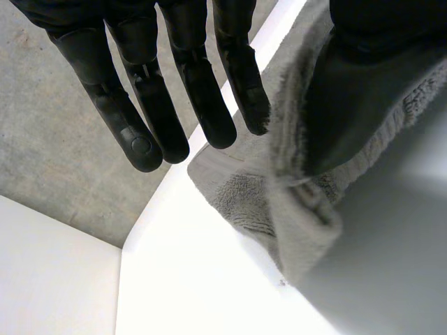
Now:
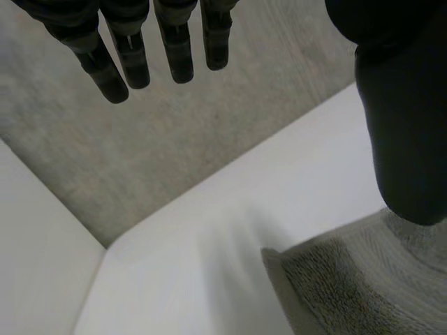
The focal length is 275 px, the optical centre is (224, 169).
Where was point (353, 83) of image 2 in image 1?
[254, 37]
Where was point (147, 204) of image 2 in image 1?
[139, 200]
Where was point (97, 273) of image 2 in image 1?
[121, 264]
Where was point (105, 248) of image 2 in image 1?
[121, 248]
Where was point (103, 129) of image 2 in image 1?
[77, 155]
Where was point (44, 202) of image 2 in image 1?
[56, 229]
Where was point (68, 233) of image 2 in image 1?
[86, 244]
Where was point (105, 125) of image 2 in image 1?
[77, 151]
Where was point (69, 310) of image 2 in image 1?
[109, 289]
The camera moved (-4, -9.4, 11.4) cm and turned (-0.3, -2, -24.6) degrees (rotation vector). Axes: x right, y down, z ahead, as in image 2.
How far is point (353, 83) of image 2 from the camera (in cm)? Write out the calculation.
Same point in image 1: (254, 37)
Lens distortion: small
Corrected for the turn = (254, 37) rotated by (0.3, 2, 24.6) degrees = (317, 61)
Parallax in x = 317 - 353 = -36 px
Pixels from centre = 317 - 224 = 93 px
Depth = (focal length * move right - pixels from centre * move ahead) / parallax = (275 * (-4) - 93 * 11.4) / (-36) = (-1100 - 1060.2) / (-36) = -2160.2 / (-36) = 60.0 cm
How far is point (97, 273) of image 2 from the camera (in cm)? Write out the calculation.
Same point in image 1: (121, 264)
Lens distortion: small
Corrected for the turn = (121, 264) rotated by (0.3, 2, 24.6) degrees = (102, 212)
Parallax in y = 212 - 273 = -61 px
Pixels from centre = 212 - 169 = 43 px
Depth = (focal length * move down - pixels from centre * move ahead) / parallax = (275 * (-9.4) - 43 * 11.4) / (-61) = (-2585 - 490.2) / (-61) = -3075.2 / (-61) = 50.4 cm
